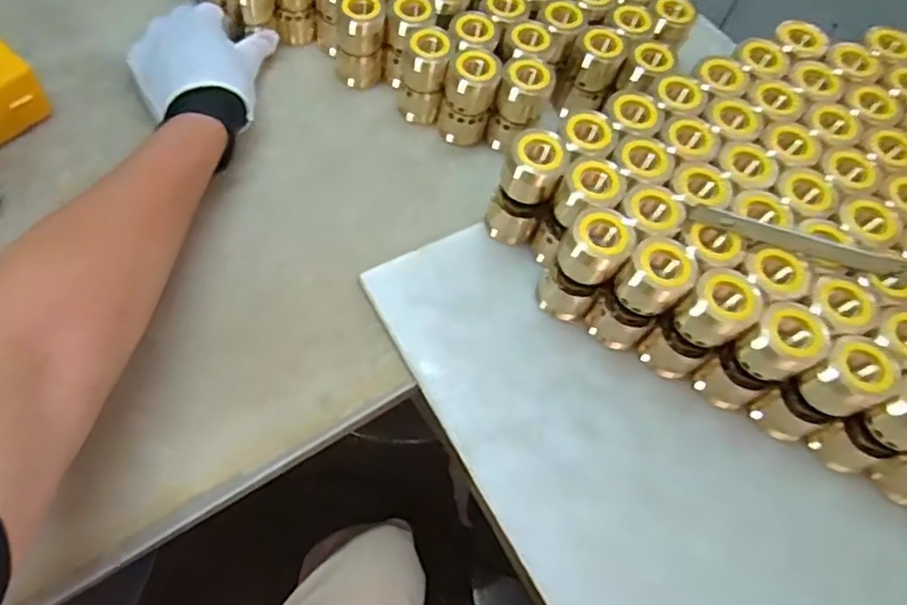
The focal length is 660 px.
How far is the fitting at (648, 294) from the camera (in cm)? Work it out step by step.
Opposite edges: (682, 244), (606, 347)
True size ≈ 8.7 cm
Apparent size = √((682 − 606)² + (347 − 244)²) = 128 px
Distance from the camera = focal length × true size ÷ apparent size = 660 × 8.7 ÷ 128 = 44.9 cm
